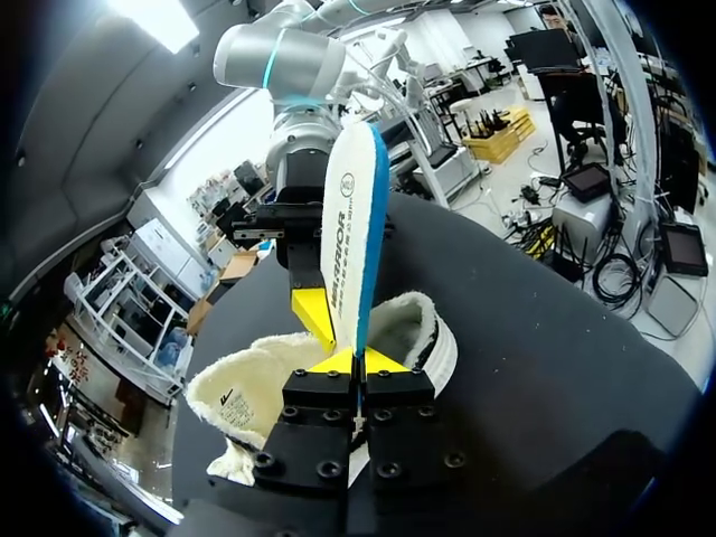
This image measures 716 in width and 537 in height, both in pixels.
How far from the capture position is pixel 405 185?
1946mm

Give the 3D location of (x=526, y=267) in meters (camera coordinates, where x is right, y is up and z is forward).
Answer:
(0.156, -0.005, 0.183)

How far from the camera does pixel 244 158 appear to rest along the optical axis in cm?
392.5

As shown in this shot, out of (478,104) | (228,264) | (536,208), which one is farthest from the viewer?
(478,104)

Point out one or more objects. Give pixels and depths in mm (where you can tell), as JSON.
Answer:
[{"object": "shoe", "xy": [257, 385]}, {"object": "insole", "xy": [349, 235], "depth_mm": 100}]

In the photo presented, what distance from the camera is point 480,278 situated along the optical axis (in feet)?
0.687

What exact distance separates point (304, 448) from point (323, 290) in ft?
0.330

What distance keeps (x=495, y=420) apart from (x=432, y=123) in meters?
1.979

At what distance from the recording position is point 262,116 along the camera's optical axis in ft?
11.948

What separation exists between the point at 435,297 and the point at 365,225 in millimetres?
163

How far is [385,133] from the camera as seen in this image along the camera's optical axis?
45.68 inches

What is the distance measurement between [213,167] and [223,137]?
0.643 meters

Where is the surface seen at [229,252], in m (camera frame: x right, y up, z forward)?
(-2.180, 0.165, 3.533)

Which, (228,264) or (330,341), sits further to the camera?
(228,264)

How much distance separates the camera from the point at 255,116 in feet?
11.805

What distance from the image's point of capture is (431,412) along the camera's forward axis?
64mm

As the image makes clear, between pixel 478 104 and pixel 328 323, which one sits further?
pixel 478 104

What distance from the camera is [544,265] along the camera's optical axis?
0.172 meters
